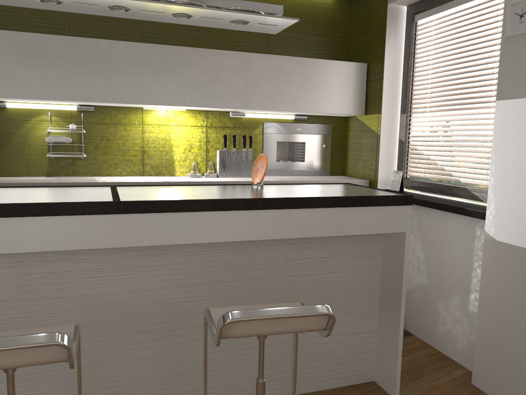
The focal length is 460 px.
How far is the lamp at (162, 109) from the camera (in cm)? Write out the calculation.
Edges: (143, 108), (186, 110)
Actual span ≈ 34.9 cm
Apparent span = √((186 - 143)² + (110 - 108)²) = 43 px
Distance = focal length × actual span / apparent span = 460 × 34.9 / 43 = 373.3 cm
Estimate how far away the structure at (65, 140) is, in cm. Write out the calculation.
Edges: (50, 112), (50, 157)
Actual span ≈ 34.0 cm
Apparent span = 157 - 112 = 45 px
Distance = focal length × actual span / apparent span = 460 × 34.0 / 45 = 347.6 cm
